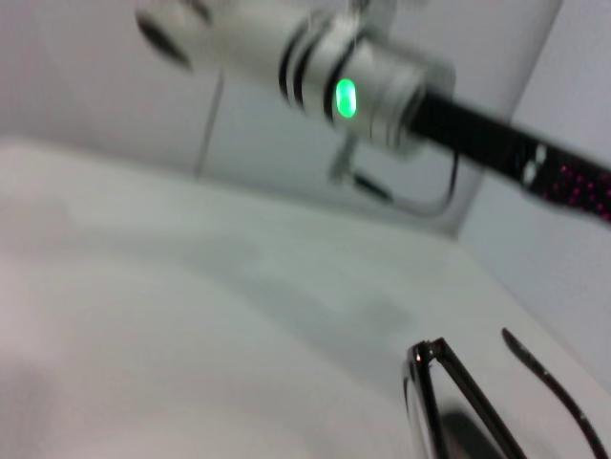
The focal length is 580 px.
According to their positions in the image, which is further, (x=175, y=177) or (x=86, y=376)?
(x=175, y=177)

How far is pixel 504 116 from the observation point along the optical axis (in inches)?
32.18

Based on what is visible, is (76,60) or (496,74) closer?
(76,60)

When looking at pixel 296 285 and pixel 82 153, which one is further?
pixel 82 153

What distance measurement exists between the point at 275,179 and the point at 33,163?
12.20 inches

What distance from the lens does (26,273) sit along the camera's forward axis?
1.451 feet

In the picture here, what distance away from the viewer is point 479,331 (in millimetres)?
617

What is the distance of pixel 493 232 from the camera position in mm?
857

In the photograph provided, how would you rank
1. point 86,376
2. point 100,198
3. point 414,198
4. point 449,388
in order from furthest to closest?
point 414,198 → point 100,198 → point 449,388 → point 86,376

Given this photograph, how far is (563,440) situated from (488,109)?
47.0 cm

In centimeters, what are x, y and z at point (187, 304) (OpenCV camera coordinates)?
(-10.1, 5.9, 46.9)

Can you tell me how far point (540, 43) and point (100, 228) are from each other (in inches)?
24.15

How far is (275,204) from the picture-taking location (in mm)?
797

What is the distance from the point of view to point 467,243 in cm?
91.3

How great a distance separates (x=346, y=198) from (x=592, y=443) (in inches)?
19.08

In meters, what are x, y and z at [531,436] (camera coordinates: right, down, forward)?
(0.176, 0.164, 0.469)

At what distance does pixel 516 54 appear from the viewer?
2.585ft

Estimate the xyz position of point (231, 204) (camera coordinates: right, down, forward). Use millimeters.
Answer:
(-103, -35, 741)

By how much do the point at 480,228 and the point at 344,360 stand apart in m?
0.491

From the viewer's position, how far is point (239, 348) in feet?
1.424

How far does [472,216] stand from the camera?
0.917m

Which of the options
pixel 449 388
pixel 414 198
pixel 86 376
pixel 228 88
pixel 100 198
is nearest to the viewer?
pixel 86 376

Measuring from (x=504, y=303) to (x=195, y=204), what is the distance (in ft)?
1.331
